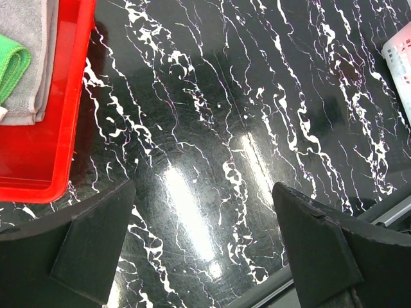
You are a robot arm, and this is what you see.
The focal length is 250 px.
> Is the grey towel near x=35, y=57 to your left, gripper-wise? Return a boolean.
True
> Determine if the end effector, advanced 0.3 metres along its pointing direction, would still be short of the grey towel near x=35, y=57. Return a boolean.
False
